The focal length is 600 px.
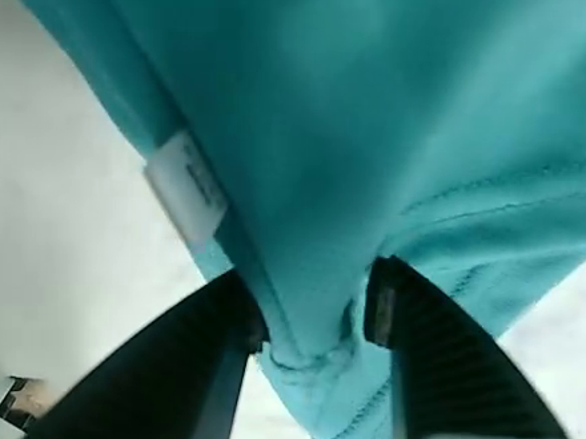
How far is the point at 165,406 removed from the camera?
9.2 cm

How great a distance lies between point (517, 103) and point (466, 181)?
0.022 metres

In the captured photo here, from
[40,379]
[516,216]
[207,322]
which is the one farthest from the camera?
[40,379]

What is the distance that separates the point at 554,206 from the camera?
140 mm

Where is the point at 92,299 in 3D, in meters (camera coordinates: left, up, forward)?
(0.067, -0.027, 0.205)

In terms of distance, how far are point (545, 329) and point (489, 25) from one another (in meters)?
0.099

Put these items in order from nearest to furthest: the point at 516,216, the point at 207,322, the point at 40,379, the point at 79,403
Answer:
the point at 79,403, the point at 207,322, the point at 516,216, the point at 40,379

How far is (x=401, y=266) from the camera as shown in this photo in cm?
13.3

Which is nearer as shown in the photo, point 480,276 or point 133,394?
point 133,394

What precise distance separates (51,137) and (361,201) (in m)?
0.091

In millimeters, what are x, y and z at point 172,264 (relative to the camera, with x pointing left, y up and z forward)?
(37, -14, 188)

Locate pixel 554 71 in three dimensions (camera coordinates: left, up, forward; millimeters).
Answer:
(-56, 32, 125)

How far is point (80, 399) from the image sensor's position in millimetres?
92

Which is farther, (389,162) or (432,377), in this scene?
(389,162)

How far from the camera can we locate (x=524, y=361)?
185 millimetres

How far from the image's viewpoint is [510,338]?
0.593 ft

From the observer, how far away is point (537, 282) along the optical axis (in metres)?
0.156

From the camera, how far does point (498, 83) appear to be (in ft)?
0.411

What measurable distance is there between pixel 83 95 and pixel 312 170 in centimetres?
6.9

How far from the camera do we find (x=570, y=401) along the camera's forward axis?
192 millimetres

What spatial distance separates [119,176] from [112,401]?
0.091m

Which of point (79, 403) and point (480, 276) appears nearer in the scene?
point (79, 403)
